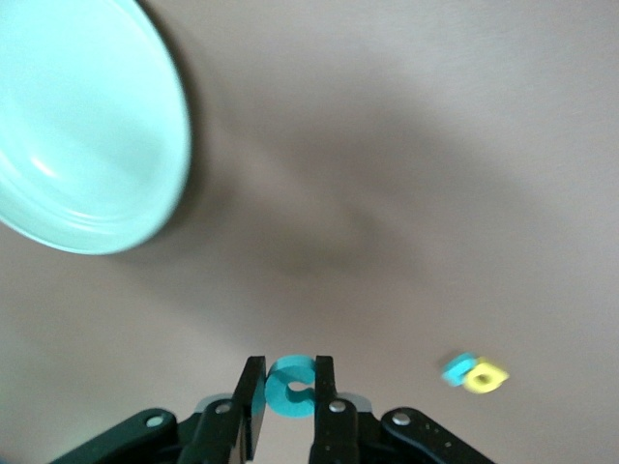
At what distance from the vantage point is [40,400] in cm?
40.7

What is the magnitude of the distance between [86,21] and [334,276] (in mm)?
231

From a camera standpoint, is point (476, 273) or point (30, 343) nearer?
point (476, 273)

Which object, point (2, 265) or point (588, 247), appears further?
point (2, 265)

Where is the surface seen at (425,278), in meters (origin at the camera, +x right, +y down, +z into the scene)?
(0.079, 0.030, 0.264)

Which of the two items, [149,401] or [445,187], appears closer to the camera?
[445,187]

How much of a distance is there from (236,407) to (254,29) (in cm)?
20.3

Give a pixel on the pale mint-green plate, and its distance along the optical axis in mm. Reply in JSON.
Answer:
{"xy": [88, 127], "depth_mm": 261}

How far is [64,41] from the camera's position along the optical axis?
239mm

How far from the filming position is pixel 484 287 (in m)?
0.258

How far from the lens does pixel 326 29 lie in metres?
0.213

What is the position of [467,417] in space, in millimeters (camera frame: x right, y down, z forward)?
(128, 150, 307)

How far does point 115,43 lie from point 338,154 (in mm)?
157

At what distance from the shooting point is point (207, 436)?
0.099 metres

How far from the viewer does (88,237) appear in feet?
0.923

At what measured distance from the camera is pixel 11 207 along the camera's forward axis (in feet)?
0.926

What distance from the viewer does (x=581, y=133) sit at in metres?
0.210

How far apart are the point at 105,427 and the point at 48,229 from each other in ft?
0.813
